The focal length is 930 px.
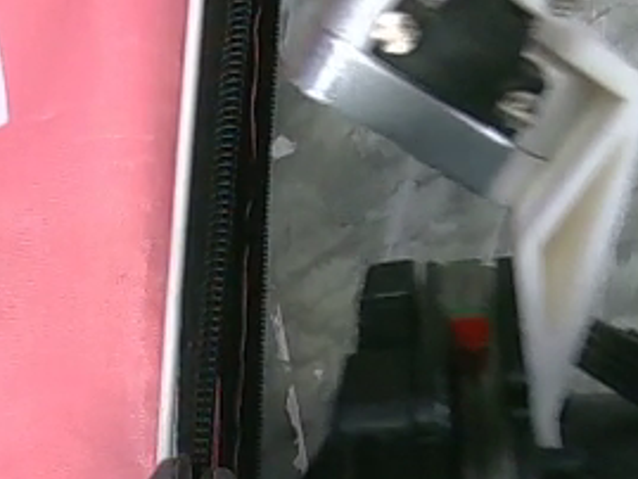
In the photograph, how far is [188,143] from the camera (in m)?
0.165

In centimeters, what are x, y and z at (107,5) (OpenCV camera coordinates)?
(-3.8, -4.1, 17.0)

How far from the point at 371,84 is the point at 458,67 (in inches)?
0.47

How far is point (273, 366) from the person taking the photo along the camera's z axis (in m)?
0.249

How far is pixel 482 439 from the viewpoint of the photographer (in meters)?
0.141

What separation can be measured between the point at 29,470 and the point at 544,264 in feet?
0.318

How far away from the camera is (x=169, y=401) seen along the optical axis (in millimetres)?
155

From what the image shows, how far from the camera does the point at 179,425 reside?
15.5cm

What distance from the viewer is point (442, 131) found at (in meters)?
0.136

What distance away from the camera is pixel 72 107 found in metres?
0.169

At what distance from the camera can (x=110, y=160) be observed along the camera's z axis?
16.6 cm

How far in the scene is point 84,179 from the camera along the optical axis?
0.167 meters

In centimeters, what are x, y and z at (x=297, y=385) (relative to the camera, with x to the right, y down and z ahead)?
(-0.6, 4.0, 25.0)

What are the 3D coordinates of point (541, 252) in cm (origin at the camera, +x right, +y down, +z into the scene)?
(3.4, 0.2, 14.6)

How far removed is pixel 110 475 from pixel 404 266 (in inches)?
2.67

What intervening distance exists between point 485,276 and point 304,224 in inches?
3.58

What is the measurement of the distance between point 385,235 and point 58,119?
11.3cm

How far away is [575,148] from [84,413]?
92 millimetres
